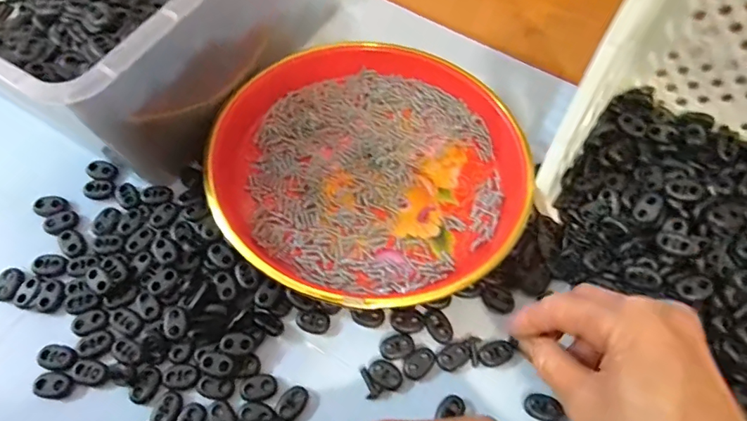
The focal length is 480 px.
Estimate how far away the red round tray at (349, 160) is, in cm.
34.2
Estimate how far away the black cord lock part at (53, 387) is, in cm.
28.7
